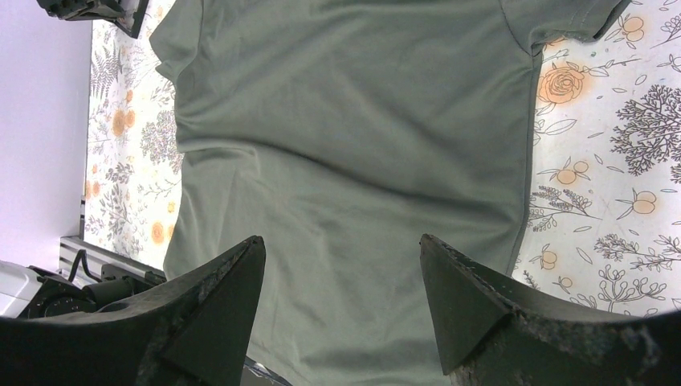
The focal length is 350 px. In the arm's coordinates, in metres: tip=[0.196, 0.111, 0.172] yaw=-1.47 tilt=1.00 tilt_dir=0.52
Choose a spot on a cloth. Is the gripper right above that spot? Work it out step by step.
Cloth: at (356, 102)
Going straight down, the gripper lands at: (450, 218)
Offset right in the image ≈ -0.092 m
Offset up in the image ≈ 0.111 m
Image right, in the arm's axes = (cos(yaw), sin(yaw)) = (cos(-1.47), sin(-1.47)) = (0.101, -0.995)
Image up, in the arm's axes = (-sin(yaw), cos(yaw)) = (0.995, 0.101)
Move = offset right * image right + offset up * image up = -0.092 * (0.101, -0.995) + 0.111 * (0.995, 0.101) = (0.101, 0.103) m
Target = tip + move = (0.196, 0.111) + (0.101, 0.103) = (0.297, 0.214) m
Length of the move = sqrt(0.101^2 + 0.103^2) = 0.144 m
Lined up (within 0.02 m)? 0.144 >= 0.02, so no
